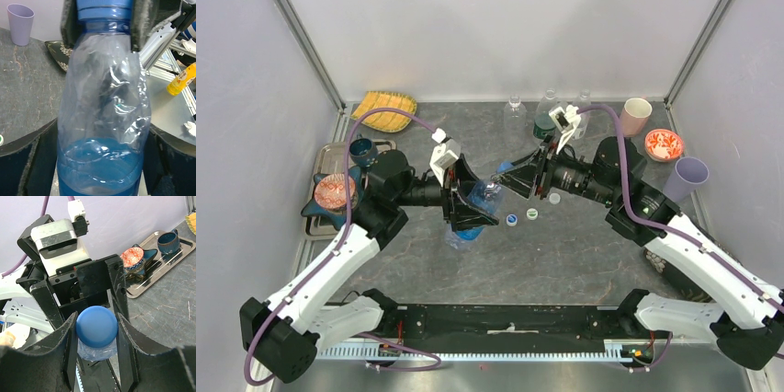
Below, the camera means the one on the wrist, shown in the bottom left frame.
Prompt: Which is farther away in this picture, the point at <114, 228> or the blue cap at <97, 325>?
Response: That's the point at <114, 228>.

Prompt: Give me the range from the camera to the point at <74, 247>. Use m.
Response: Maybe 0.194m.

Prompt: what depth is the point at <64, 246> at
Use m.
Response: Depth: 0.181m.

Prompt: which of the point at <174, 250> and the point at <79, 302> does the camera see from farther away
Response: The point at <174, 250> is the more distant one.

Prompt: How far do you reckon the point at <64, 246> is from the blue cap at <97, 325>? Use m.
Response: Best guess: 0.106m.

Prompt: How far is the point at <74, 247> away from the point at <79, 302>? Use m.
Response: Around 0.074m.

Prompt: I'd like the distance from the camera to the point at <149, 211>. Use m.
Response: The point at <149, 211> sits about 0.737m away.

